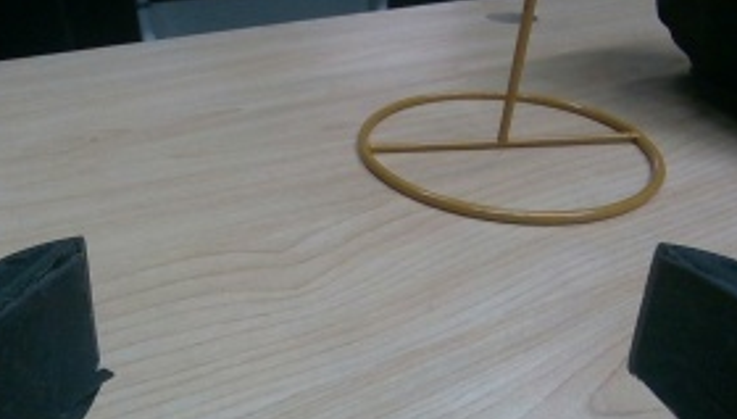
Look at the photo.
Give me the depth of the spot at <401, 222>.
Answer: Its depth is about 0.26 m.
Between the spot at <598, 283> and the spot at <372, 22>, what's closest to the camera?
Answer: Going with the spot at <598, 283>.
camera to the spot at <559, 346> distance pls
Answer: Depth: 0.20 m.
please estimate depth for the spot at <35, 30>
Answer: 1.57 m.
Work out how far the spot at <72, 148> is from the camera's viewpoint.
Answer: I'd estimate 0.32 m.
